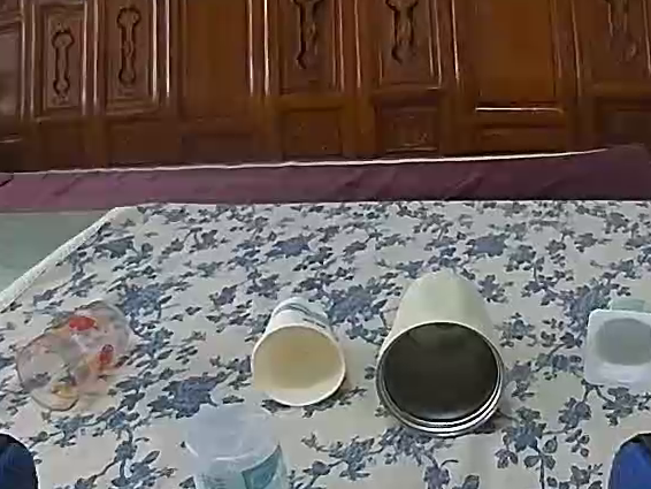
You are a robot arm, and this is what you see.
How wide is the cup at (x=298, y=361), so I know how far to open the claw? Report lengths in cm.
7.0
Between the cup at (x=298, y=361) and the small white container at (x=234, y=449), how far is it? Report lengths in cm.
16.7
